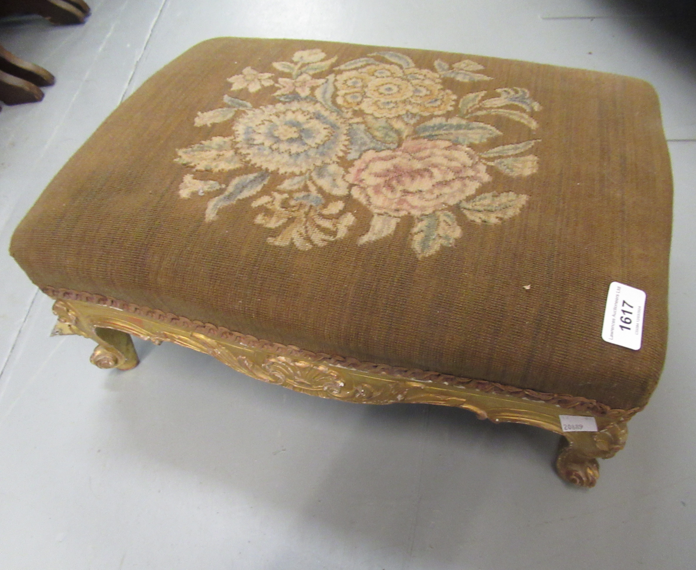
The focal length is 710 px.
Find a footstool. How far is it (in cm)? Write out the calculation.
Location: (376, 232)
Edge pixels: (45, 193), (664, 266)
Span in pixels = √((664 - 45)² + (266 - 193)²) = 623 px
Real span ≈ 34.1 cm
Distance = focal length × real span / span in pixels = 710 × 34.1 / 623 = 38.9 cm
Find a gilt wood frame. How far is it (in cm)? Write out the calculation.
Location: (340, 375)
Edge pixels: (56, 312), (624, 442)
Span in pixels = √((624 - 56)² + (442 - 312)²) = 583 px
Real span ≈ 32.8 cm
Distance = focal length × real span / span in pixels = 710 × 32.8 / 583 = 39.9 cm
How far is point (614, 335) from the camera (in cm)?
34.1
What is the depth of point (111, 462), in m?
0.465
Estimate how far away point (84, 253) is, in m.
0.390
